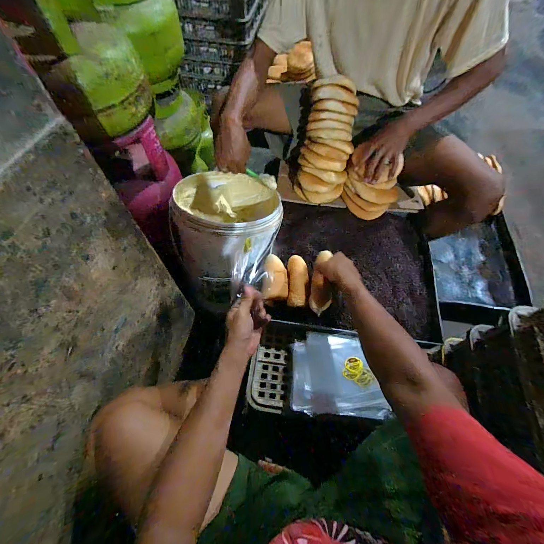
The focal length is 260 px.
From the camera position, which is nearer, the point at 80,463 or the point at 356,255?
the point at 80,463

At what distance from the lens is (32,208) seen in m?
0.271

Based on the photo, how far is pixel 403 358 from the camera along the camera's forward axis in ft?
1.356

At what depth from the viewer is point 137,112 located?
1.818 ft

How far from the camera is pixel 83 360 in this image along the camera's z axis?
0.390 metres

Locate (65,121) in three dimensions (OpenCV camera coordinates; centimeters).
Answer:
(-22.5, -16.4, 28.6)

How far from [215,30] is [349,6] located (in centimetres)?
91.3

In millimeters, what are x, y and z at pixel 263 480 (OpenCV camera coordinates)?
(-14, 370, 479)

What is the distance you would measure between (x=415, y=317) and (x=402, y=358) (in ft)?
1.081

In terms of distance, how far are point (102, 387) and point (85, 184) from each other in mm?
327

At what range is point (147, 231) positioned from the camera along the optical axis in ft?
2.398

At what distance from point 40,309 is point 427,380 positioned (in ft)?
1.649

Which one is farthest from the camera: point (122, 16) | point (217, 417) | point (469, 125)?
point (469, 125)

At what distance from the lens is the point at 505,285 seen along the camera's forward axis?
102.1 cm

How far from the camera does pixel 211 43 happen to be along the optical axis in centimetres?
127.7

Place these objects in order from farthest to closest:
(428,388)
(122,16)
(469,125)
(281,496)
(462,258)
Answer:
(469,125), (462,258), (122,16), (281,496), (428,388)

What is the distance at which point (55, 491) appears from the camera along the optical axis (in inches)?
15.14

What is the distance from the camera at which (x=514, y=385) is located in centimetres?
54.1

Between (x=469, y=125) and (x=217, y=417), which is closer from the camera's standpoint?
(x=217, y=417)

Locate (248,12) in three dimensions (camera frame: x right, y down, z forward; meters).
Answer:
(-0.106, -1.189, 1.182)

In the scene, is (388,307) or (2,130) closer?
(2,130)

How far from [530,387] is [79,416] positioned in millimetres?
790
